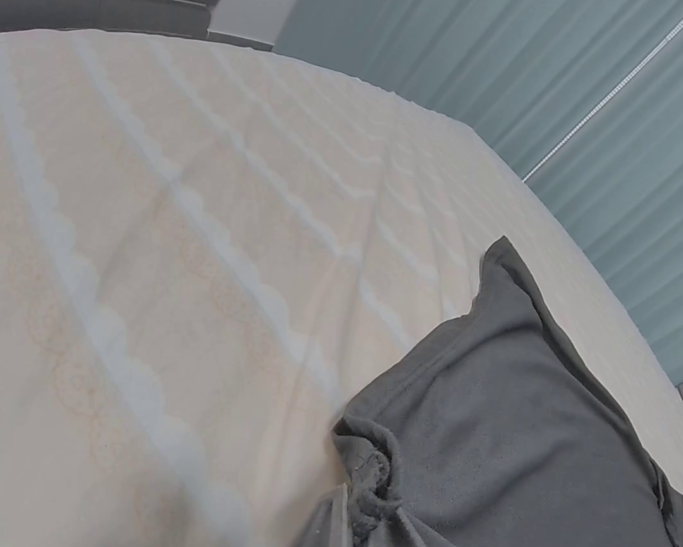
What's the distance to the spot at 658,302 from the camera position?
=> 1.131 meters
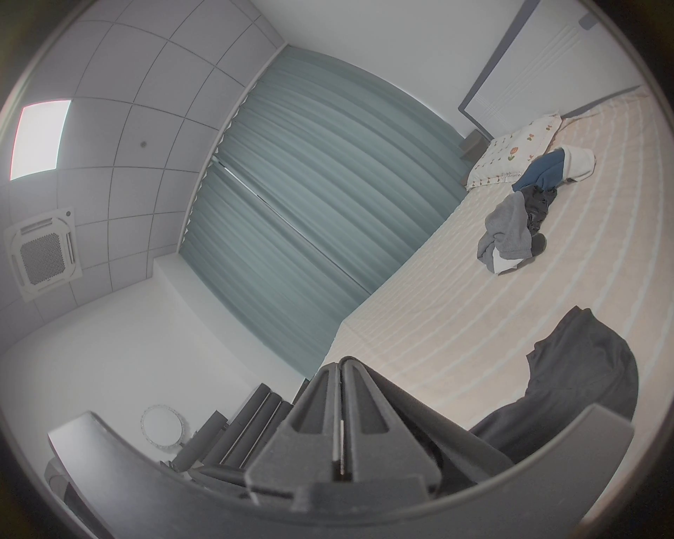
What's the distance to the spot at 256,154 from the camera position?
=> 1.665 meters
